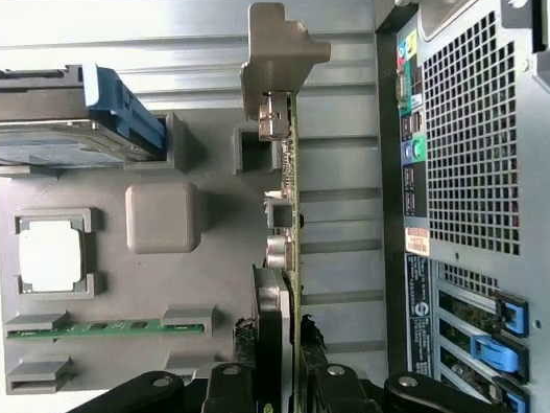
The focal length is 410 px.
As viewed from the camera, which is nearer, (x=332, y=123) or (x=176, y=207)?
(x=176, y=207)

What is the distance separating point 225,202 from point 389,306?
145mm

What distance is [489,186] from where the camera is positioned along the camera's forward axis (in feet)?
0.662

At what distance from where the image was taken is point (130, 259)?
303 mm

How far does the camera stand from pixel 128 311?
303 mm

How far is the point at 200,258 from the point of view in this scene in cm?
30.8

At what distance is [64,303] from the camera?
29.8 cm

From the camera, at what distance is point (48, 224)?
28.4cm

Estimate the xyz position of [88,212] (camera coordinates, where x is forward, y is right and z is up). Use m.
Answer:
(0.290, -0.135, -0.005)

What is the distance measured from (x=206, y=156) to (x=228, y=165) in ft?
0.058

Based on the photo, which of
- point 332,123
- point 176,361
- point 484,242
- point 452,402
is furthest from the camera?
point 332,123

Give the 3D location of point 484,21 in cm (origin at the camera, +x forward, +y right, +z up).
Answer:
(20.3, 10.1, 8.9)

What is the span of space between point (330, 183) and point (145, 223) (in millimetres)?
183

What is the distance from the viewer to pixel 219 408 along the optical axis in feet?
0.280

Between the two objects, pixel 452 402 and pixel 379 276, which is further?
pixel 379 276

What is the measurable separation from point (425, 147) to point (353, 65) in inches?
3.73

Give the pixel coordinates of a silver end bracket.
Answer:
(277, 42)

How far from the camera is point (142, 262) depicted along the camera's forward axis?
30.4 cm

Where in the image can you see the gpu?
(286, 201)

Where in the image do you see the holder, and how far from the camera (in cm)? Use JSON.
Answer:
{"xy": [170, 146], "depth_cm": 26.7}
